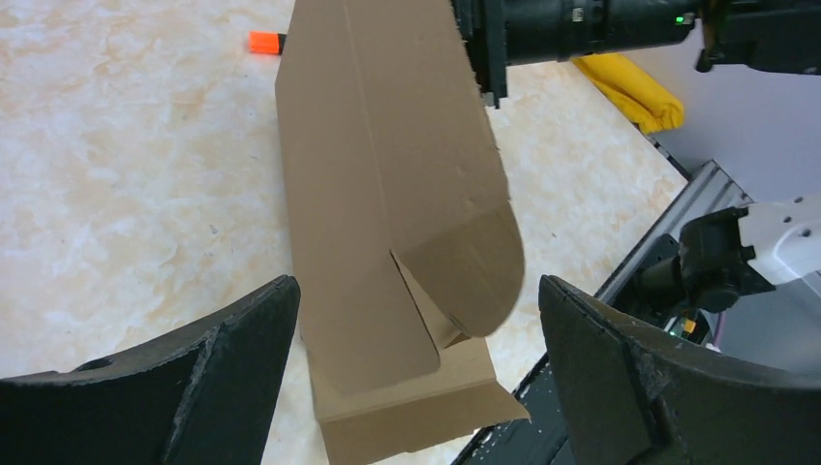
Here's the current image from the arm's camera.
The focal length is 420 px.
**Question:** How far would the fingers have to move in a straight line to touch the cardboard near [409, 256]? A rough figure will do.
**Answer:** 34 mm

